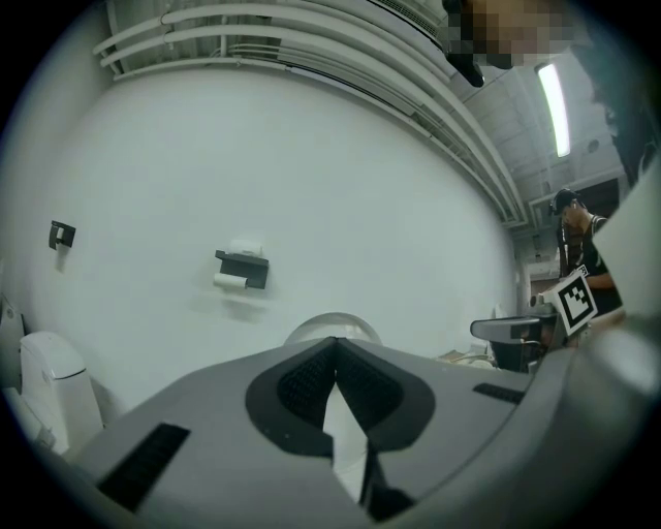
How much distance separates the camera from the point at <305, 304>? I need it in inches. It's roughly 22.8 in from the lens.
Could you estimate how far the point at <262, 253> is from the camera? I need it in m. Roughly 0.549 m from the viewpoint.
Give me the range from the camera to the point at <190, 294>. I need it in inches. I'd estimate 16.9 in.
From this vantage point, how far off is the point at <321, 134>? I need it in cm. Its depth is about 72.6 cm.
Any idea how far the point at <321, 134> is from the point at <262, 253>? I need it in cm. ~73.4 cm
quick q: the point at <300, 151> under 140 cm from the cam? yes
